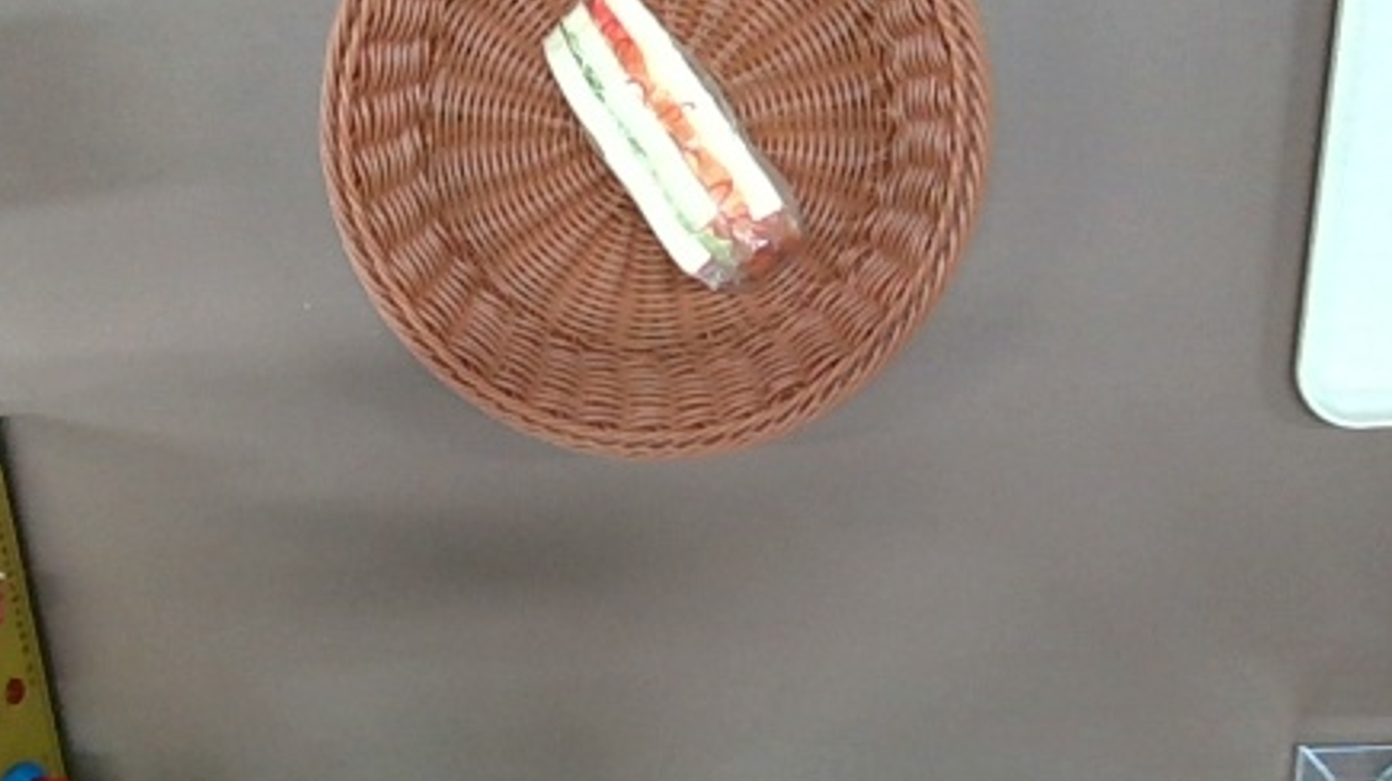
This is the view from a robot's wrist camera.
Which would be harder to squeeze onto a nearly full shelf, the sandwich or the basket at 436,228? The basket.
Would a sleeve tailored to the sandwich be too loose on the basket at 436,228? No.
